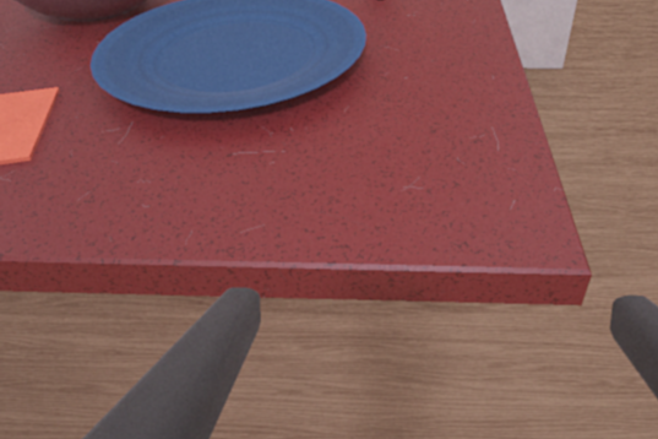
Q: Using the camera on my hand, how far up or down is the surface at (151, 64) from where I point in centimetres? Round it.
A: Up by 3 cm.
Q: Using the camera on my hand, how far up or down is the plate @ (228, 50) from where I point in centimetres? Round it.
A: Up by 4 cm.
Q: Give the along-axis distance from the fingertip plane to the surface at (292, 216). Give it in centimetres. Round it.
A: 20 cm.
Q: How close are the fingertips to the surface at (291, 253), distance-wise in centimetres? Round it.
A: 20 cm.
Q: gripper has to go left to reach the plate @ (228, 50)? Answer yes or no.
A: Yes.
